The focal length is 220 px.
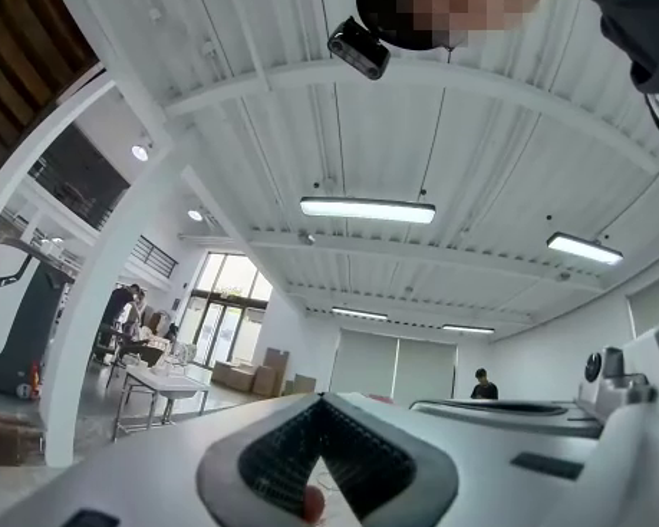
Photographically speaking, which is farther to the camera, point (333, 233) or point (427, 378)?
point (427, 378)

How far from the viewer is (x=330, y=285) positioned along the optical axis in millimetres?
4207

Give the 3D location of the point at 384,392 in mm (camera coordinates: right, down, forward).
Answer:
(1304, 2974, 4430)

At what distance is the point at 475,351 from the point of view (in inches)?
180.10

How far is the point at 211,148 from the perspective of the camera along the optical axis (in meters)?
1.846

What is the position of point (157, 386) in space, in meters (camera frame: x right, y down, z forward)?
(-1.316, 0.913, 1.204)

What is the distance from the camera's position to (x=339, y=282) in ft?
13.198

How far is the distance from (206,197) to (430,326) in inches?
206.26

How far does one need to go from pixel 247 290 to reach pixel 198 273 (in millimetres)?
1609

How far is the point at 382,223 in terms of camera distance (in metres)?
2.399

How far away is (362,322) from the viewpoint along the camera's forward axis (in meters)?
5.091

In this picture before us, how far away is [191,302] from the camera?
5228 millimetres

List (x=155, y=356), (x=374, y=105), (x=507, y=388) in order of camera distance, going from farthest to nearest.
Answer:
(x=507, y=388)
(x=155, y=356)
(x=374, y=105)

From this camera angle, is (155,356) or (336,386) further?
(336,386)

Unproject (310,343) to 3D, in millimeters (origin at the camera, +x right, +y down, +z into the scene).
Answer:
(-437, 1905, 4880)

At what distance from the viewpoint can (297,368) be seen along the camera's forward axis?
466.1 centimetres

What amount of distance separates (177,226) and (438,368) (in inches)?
320.40

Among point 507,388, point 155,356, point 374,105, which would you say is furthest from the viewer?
point 507,388

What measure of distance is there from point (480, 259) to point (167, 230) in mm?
7286

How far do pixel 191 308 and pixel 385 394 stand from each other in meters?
5.439

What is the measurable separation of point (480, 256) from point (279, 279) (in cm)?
328.5

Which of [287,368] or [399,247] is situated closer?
[399,247]

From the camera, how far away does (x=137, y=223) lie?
50.08 inches
